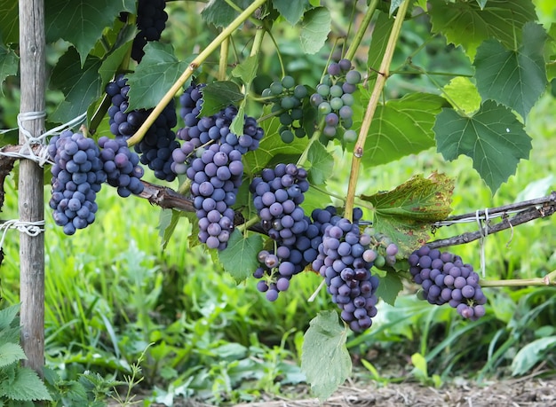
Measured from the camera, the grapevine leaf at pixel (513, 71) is 1.37 m away.
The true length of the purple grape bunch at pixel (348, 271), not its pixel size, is 0.14 m.
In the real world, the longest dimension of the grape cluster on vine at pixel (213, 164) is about 0.19 m.
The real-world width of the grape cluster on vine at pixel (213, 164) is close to 0.10 m.
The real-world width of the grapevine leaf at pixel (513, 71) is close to 0.10 m.
